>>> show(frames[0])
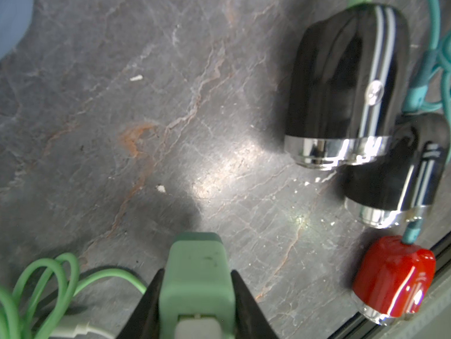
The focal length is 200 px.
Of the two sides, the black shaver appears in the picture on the right.
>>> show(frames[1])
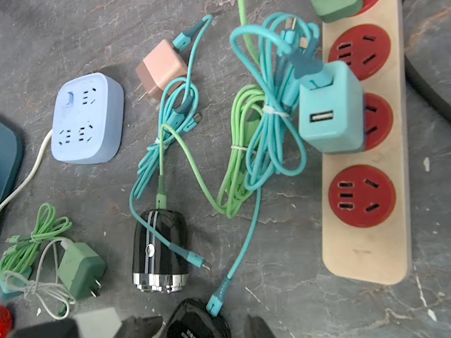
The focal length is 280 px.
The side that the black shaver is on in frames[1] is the left.
